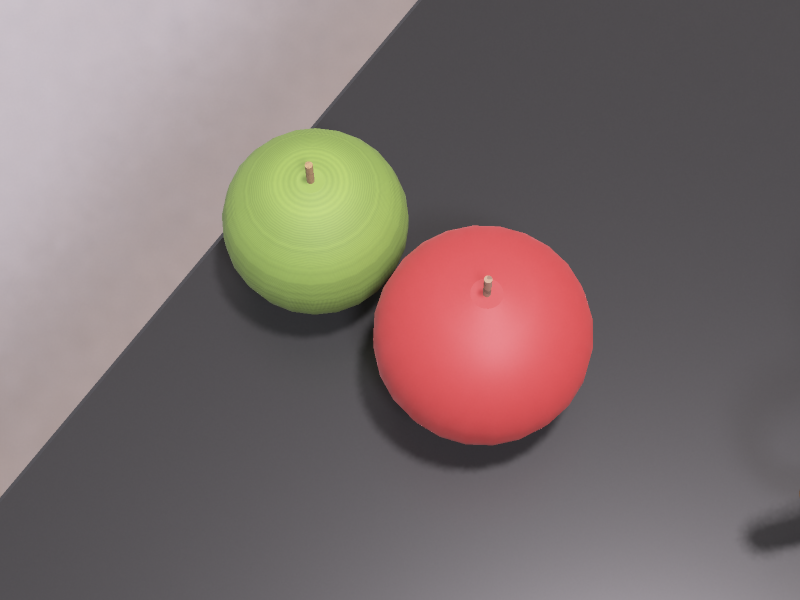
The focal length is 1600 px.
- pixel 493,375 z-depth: 19 inches.
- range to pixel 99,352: 58 inches.
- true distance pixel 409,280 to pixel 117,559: 5 inches.
